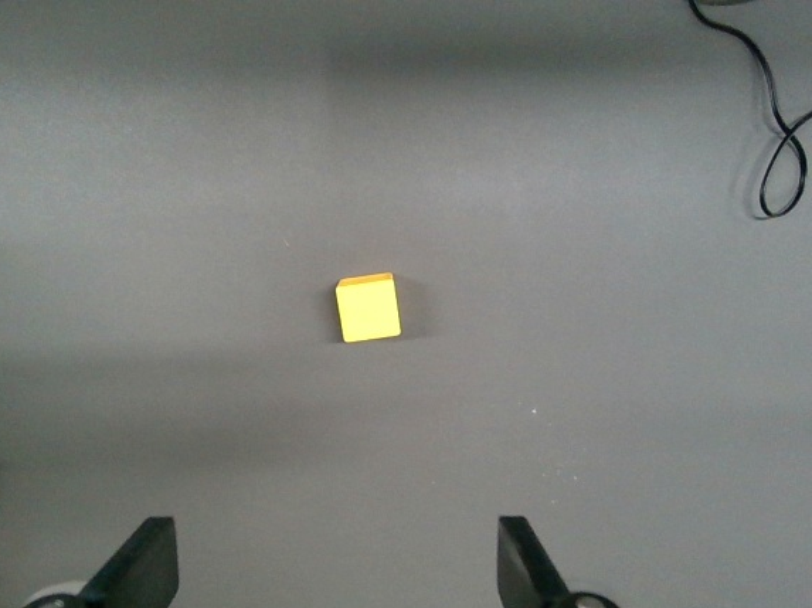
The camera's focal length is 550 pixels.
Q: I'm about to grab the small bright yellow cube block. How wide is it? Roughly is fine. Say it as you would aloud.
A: two inches
